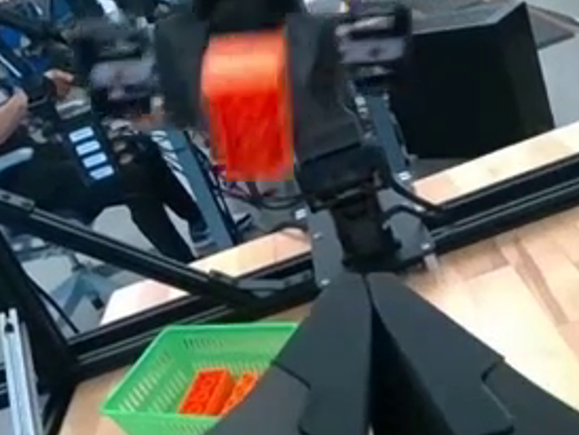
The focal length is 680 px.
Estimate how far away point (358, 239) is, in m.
0.68
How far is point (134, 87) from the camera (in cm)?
40.3
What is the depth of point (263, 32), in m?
0.36
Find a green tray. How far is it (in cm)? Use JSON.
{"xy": [233, 347], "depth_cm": 60.5}
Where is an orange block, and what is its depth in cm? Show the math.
Position in the image: (248, 81)
Endpoints: (242, 34), (251, 180)
Size in the image = sqrt((251 - 242)^2 + (180 - 34)^2) = 146 px
Physical size: about 6.8 cm
Distance from the camera = focal length * physical size / size in the image = 680 * 6.8 / 146 = 31.7 cm
